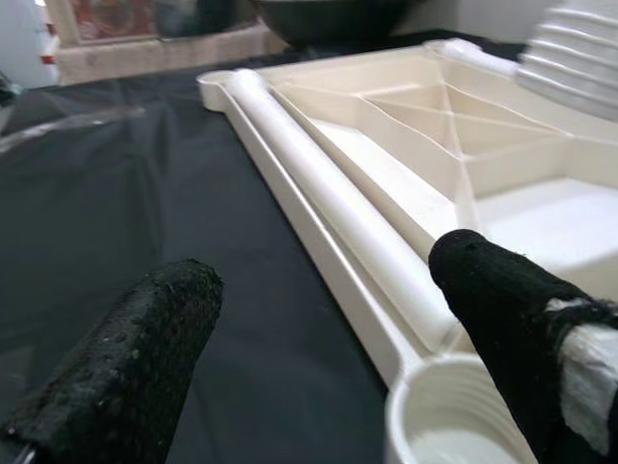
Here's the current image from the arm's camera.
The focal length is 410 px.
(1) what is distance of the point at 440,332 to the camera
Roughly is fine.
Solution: 18 centimetres
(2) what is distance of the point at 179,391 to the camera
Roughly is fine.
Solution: 7 centimetres
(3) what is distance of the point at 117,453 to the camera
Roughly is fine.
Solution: 6 centimetres
